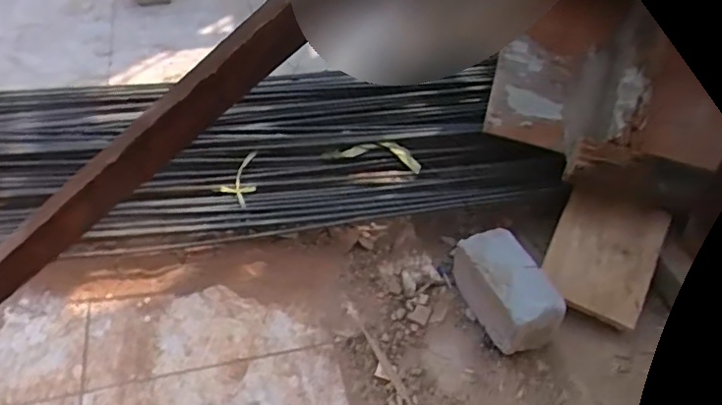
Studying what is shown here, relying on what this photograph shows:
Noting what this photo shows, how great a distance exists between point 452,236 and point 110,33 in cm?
115.4

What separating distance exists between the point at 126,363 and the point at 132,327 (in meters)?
0.068

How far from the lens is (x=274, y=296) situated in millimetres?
1061

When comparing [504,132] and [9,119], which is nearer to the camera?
[504,132]

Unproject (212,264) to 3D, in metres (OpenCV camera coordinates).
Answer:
(-0.273, 0.115, 1.096)

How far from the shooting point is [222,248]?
1.102 m

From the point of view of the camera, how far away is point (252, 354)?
983mm

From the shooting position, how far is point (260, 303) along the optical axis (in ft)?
3.462

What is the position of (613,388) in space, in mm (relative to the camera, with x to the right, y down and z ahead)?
(398, 294, 937)

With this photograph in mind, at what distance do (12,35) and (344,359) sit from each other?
138.6cm

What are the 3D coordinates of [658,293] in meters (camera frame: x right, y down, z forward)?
(0.516, 0.158, 1.032)

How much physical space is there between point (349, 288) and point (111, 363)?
0.413 meters

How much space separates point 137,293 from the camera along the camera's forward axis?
1063 mm

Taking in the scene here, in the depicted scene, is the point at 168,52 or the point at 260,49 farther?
the point at 168,52

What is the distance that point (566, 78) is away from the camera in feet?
3.658

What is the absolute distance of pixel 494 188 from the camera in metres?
1.178

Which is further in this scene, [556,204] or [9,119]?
[9,119]

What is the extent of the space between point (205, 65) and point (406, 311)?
0.646 m

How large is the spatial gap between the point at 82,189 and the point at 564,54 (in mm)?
923

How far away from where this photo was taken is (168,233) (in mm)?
1107

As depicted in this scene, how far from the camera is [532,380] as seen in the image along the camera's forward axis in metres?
0.953

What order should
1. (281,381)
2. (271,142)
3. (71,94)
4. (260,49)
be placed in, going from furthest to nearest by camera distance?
(71,94) → (271,142) → (281,381) → (260,49)

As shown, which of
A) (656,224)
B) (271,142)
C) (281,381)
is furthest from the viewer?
(271,142)
